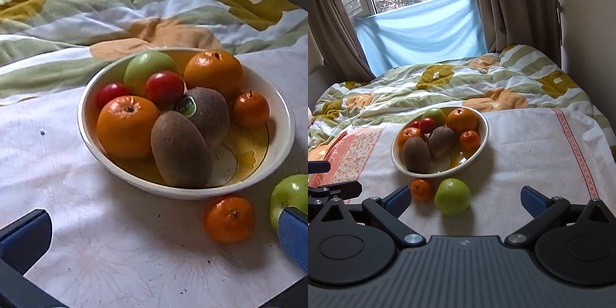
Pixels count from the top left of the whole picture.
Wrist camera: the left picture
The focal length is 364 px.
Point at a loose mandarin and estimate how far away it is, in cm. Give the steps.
Position in the image: (230, 218)
Endpoints: (229, 196), (229, 244)
Size in the image = 244 - 196 = 48 px
Real size ≈ 3.6 cm
Distance from the camera = focal length × real size / size in the image = 364 × 3.6 / 48 = 27.3 cm
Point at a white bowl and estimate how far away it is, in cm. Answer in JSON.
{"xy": [282, 152], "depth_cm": 29.8}
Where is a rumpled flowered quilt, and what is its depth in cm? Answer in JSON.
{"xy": [0, 21], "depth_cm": 83.6}
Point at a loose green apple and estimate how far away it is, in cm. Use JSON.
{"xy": [304, 199], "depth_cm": 25.3}
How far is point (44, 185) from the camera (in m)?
0.308
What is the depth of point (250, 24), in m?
0.897
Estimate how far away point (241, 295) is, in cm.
24.3
